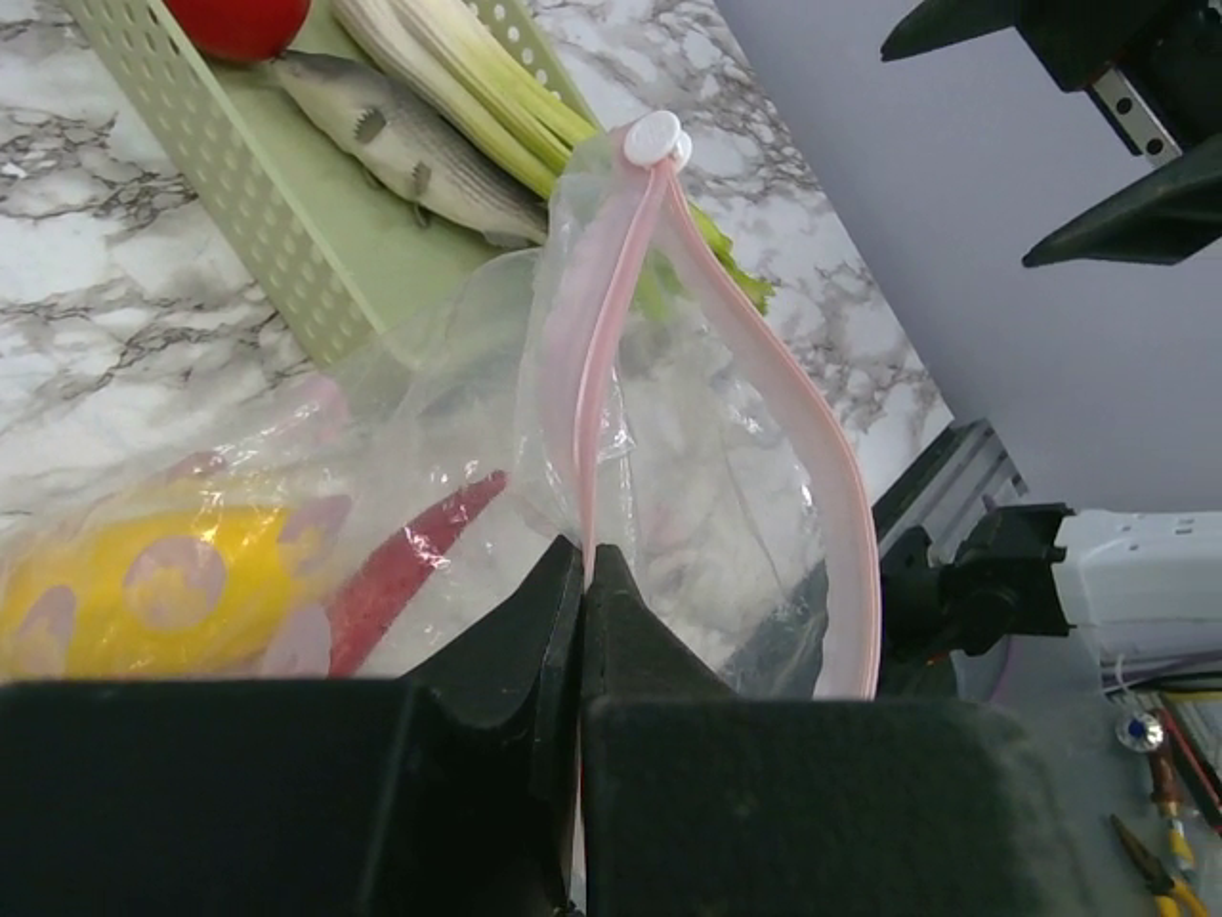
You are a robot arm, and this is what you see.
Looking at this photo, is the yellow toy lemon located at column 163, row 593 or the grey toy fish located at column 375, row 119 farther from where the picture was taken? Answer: Farther: the grey toy fish
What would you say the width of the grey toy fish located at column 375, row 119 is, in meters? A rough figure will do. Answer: 0.05 m
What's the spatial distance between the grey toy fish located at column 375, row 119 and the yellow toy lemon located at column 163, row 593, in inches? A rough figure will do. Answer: Roughly 11 in in a straight line.
